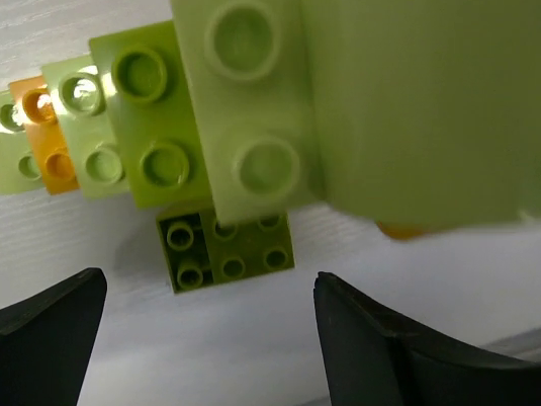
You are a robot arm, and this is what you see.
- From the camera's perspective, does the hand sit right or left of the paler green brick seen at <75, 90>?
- right
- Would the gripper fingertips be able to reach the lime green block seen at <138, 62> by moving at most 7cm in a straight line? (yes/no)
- no
